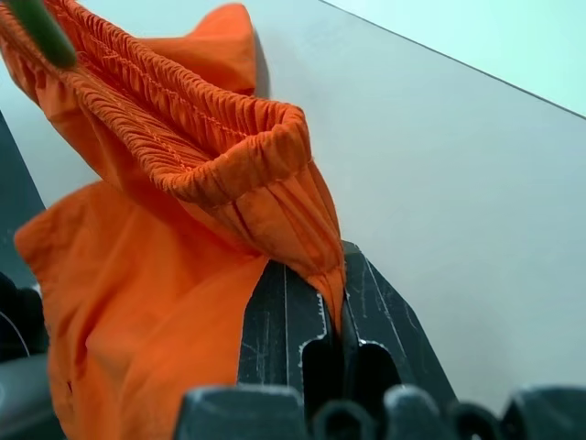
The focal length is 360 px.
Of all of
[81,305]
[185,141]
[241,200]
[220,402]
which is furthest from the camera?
[81,305]

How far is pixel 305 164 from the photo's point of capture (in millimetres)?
65

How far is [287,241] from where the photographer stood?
67mm

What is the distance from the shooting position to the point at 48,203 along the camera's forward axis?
312 millimetres

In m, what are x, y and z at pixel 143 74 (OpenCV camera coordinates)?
(-0.043, -0.043, 0.107)

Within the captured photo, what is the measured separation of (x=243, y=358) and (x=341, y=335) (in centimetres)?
1.7

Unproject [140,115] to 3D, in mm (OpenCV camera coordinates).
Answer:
(-43, -30, 105)

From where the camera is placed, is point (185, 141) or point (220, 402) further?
point (185, 141)

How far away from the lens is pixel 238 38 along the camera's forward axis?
30.0cm

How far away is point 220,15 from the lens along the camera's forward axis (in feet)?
1.101

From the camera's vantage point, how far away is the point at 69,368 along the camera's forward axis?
0.665 ft

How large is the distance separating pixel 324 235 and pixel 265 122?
0.026m

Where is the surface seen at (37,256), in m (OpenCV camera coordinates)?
(-0.171, 0.026, 0.245)

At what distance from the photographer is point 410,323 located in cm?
6.2

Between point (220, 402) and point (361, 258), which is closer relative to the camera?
point (220, 402)

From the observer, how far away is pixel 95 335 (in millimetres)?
188

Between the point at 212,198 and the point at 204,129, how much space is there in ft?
0.105

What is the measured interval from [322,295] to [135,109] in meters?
0.081

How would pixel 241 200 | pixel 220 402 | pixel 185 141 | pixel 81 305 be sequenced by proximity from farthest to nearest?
pixel 81 305, pixel 185 141, pixel 241 200, pixel 220 402

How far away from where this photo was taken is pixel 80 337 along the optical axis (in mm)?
197

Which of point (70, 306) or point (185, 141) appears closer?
point (185, 141)
